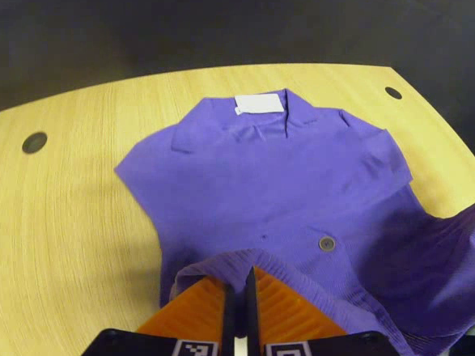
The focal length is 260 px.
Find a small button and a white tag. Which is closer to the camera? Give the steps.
Small button: at (326, 243), depth ≈ 35.0 cm
White tag: at (259, 103), depth ≈ 49.6 cm
Compare the depths: 35.0 < 49.6
Closer: small button
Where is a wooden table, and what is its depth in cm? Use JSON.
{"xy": [64, 213], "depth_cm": 33.8}
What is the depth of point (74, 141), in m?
0.422
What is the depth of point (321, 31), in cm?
47.2
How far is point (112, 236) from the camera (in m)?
0.330
